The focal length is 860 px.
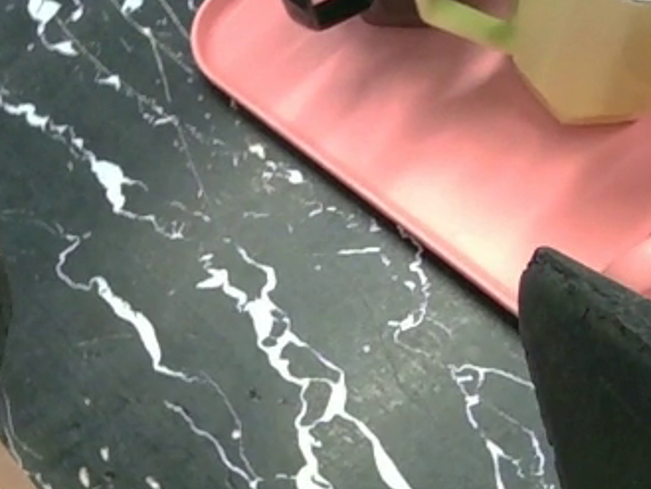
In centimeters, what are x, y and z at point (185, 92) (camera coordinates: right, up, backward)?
(-6.7, 7.2, -39.7)

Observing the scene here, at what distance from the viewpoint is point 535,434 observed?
1.091ft

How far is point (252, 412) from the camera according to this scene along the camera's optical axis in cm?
34.4

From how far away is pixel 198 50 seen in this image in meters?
0.395

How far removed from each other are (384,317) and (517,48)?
11.9 centimetres

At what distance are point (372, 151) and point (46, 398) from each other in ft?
0.567

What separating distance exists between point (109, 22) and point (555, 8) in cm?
22.7

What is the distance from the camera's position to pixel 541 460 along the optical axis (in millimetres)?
329

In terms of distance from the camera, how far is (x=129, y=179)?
38.5 centimetres

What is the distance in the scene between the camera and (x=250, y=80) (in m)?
0.394

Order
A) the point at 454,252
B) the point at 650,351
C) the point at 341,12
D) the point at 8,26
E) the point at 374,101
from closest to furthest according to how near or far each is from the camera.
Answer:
the point at 650,351 → the point at 341,12 → the point at 454,252 → the point at 374,101 → the point at 8,26

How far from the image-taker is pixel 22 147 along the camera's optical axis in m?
0.395

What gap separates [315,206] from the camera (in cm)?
37.2

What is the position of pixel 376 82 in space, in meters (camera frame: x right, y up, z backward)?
(0.023, 0.074, -0.387)

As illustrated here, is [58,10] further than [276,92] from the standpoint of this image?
Yes

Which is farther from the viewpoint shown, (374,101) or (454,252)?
(374,101)

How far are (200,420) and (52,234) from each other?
109 millimetres

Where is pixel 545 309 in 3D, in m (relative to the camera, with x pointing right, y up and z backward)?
(0.035, -0.010, -0.141)

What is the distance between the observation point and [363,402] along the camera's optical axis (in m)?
0.342

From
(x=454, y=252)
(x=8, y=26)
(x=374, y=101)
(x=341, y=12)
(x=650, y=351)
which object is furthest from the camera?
(x=8, y=26)

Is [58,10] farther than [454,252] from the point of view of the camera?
Yes

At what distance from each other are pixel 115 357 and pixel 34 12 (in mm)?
187

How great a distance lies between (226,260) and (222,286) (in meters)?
0.011
